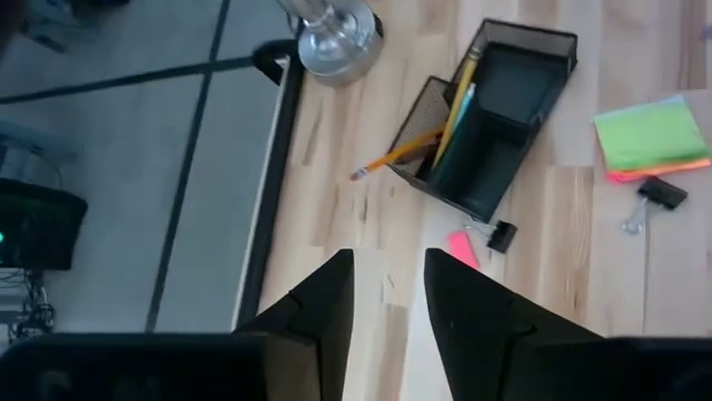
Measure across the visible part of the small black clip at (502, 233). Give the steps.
Physical size: about 3.3 cm
Edges: (495, 249), (508, 222)
Apparent size = sqrt((508 - 495)^2 + (249 - 222)^2) = 30 px
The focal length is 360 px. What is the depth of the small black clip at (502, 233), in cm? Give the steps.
Distance = focal length * physical size / apparent size = 360 * 3.3 / 30 = 39.6 cm
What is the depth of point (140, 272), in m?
1.943
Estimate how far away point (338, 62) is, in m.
0.516
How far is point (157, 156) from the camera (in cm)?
210.4
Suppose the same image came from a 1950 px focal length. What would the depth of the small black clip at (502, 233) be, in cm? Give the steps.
Distance = focal length * physical size / apparent size = 1950 * 3.3 / 30 = 214.5 cm
